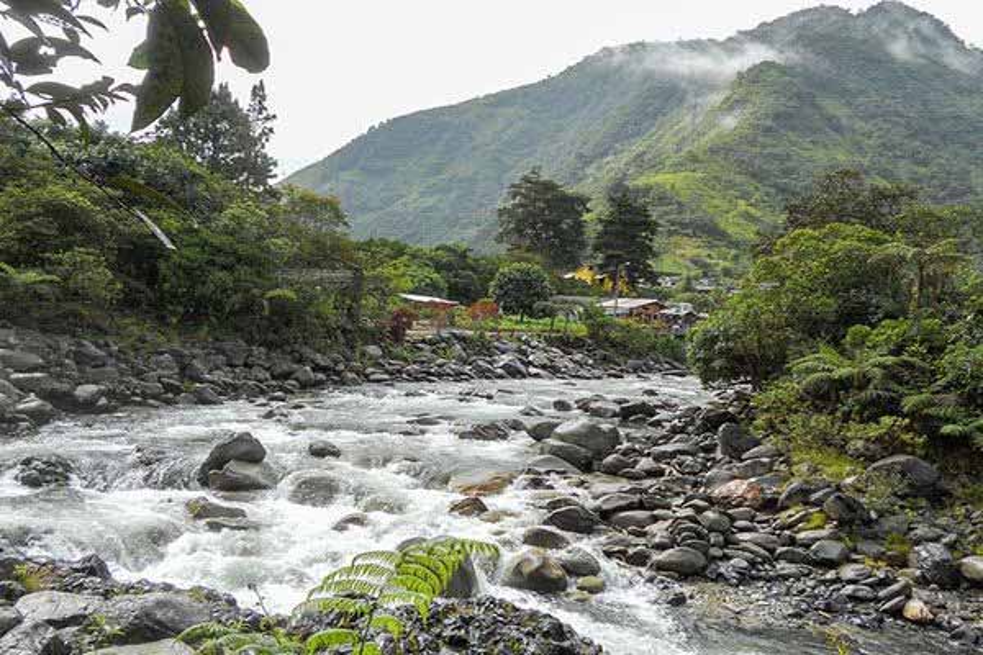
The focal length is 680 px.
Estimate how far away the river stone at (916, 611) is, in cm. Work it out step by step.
Edges: (902, 615), (934, 615)
True size ≈ 33.0 cm
Size in the image = 934 − 902 = 32 px
Distance = focal length × true size ÷ size in the image = 680 × 33.0 ÷ 32 = 701.2 cm
